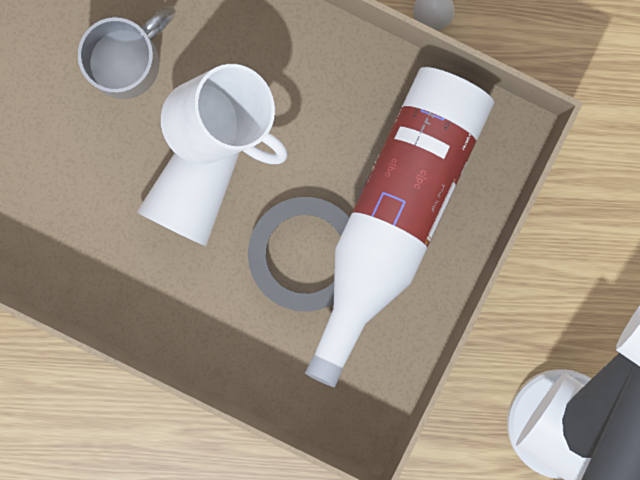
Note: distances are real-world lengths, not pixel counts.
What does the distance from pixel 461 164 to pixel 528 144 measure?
0.155 meters

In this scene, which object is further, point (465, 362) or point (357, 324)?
point (465, 362)

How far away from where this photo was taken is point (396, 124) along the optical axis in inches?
90.89

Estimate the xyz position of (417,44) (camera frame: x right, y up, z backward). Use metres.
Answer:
(0.094, 0.188, -2.417)

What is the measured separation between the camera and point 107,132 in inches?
95.96

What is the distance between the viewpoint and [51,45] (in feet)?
7.999

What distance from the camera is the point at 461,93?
2.291 m

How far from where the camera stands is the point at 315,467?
243.8 centimetres

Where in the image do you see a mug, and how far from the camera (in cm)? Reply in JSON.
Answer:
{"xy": [221, 117], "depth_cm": 237.4}

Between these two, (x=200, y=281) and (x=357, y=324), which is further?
(x=200, y=281)

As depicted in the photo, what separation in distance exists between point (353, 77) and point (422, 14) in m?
0.093

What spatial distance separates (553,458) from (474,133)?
1.014 ft

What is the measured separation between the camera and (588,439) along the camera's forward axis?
7.152ft

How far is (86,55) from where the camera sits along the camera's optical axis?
2390 millimetres

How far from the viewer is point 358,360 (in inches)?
95.90

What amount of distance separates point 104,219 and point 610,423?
0.609 m

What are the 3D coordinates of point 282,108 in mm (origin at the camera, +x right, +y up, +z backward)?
(-36, 127, -2438)
